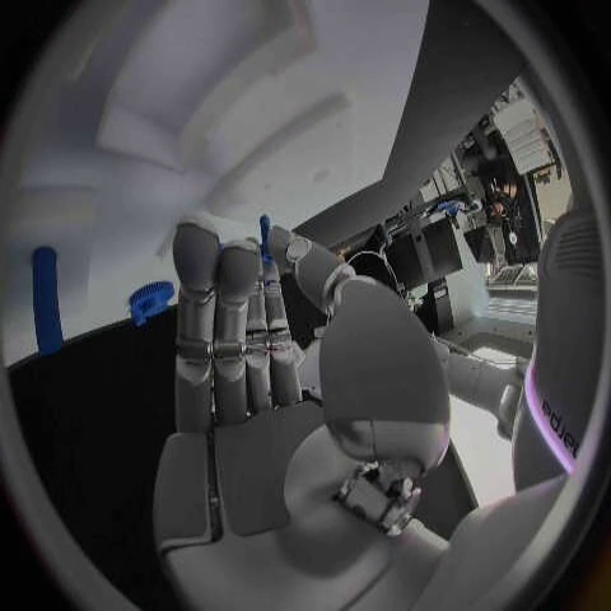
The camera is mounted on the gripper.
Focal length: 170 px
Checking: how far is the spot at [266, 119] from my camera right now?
Somewhere near 0.068 metres.
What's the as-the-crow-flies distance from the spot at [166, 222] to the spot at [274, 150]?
Somewhere around 0.085 metres.
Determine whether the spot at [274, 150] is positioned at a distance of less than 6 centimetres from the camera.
No.
